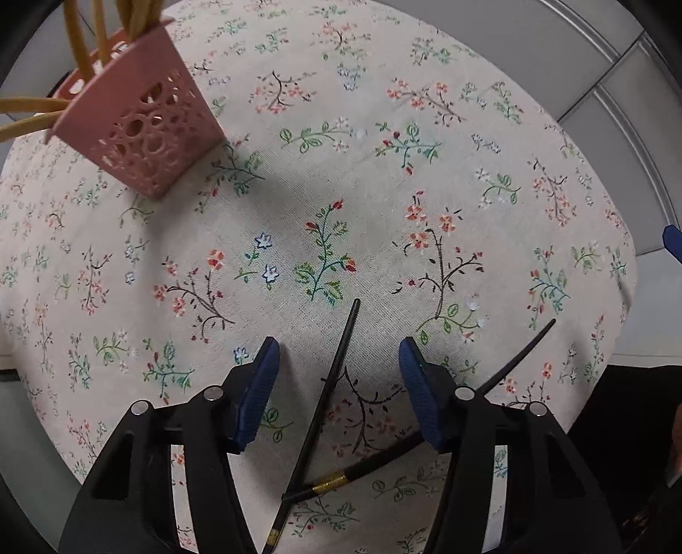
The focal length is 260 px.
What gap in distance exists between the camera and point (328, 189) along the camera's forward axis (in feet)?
0.449

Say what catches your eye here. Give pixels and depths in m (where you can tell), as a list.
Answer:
- floral tablecloth [383, 192]: 0.137 m
- gold band [330, 482]

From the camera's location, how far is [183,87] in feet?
0.286

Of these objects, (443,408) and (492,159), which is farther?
(492,159)

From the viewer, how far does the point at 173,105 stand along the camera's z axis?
0.302ft

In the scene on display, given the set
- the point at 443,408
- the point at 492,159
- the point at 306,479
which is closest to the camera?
the point at 443,408

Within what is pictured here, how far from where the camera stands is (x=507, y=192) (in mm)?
138

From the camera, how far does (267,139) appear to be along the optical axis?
0.463 feet

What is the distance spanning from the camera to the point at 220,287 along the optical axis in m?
0.129

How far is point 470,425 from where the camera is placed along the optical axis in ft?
0.199

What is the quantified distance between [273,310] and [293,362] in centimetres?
2.7

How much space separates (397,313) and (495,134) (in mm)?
148

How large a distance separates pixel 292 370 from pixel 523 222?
0.162 meters

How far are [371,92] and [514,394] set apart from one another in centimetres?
21.6

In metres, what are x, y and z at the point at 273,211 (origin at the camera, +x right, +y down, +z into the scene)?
(-0.037, -0.037, 0.135)

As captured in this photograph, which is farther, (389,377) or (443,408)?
(389,377)

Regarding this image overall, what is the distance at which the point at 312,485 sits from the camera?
0.370 feet

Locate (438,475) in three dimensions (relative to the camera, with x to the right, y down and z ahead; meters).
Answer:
(0.056, 0.115, 0.114)
